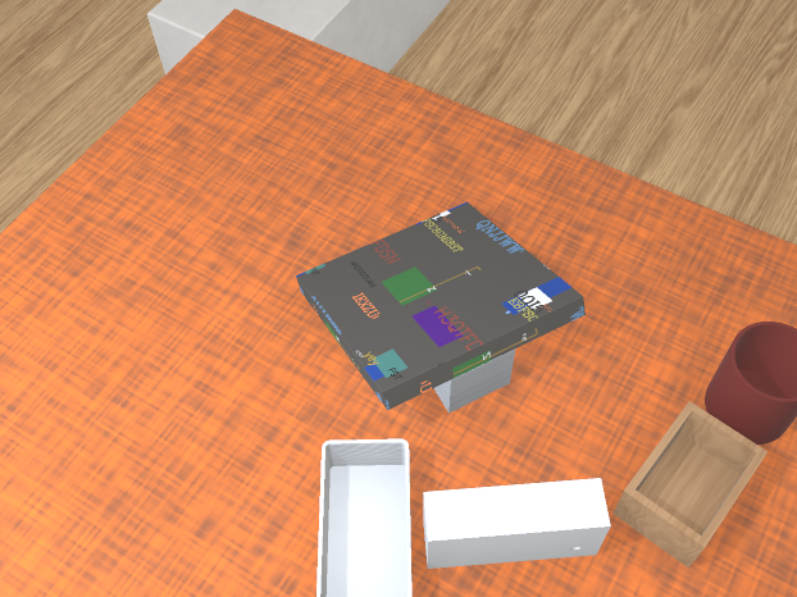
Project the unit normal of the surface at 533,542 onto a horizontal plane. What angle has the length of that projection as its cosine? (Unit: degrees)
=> 0
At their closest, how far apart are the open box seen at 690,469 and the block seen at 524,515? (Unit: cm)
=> 1.9
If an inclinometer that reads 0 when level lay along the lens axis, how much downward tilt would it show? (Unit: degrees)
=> 57
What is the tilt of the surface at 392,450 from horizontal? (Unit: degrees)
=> 90
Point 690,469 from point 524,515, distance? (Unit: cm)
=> 16.6
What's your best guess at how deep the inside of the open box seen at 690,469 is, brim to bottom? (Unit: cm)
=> 4.3
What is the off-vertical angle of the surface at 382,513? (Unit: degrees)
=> 90
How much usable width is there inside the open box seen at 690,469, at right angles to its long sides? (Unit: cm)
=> 5.6
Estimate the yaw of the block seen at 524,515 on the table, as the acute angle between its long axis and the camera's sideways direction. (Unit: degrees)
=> 4
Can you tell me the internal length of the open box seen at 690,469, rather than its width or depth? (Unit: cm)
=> 8.4
